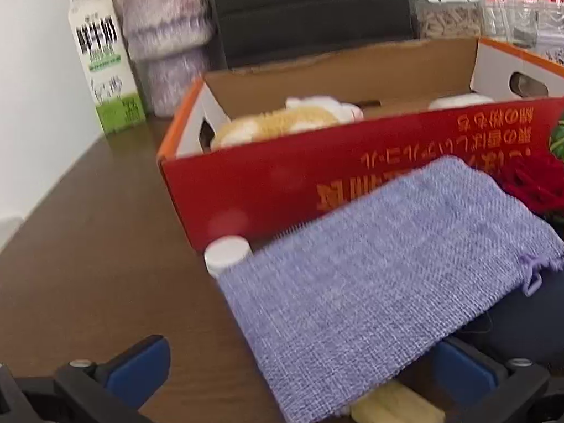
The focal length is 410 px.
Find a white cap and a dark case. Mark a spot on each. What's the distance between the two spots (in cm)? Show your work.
White cap: at (224, 251), depth ≈ 24.9 cm
Dark case: at (548, 325), depth ≈ 14.1 cm
Offset in the image plane ≈ 14.8 cm
Depth offset = 24.9 - 14.1 = 10.8 cm
Total distance = √(offset in the image plane² + depth offset²) = √(14.8² + 10.8²) = 18.3 cm
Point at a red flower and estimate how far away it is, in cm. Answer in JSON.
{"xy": [545, 189], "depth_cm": 21.2}
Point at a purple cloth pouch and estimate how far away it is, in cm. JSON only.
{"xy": [382, 276], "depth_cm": 17.0}
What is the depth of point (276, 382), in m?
0.149
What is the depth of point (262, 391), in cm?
17.5
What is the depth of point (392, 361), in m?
0.142
